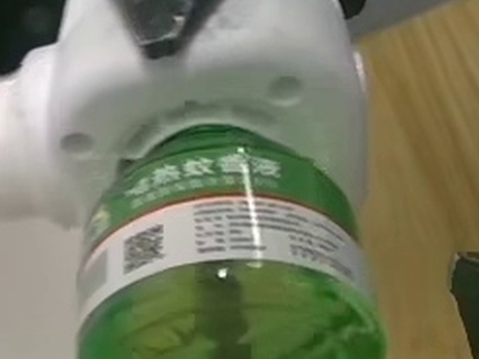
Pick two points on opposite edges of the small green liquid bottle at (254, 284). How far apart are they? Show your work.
Physical size ≈ 3.8 cm
Edge pixels: (78, 284), (367, 284)
Size in pixels = 367 − 78 = 289 px
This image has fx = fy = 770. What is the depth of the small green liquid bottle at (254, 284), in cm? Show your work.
Distance = focal length × physical size ÷ size in pixels = 770 × 3.8 ÷ 289 = 10.1 cm
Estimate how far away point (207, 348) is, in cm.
10.2
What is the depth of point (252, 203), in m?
0.099
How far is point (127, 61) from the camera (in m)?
0.113
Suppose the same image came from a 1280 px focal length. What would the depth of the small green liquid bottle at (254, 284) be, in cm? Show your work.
Distance = focal length × physical size ÷ size in pixels = 1280 × 3.8 ÷ 289 = 16.8 cm
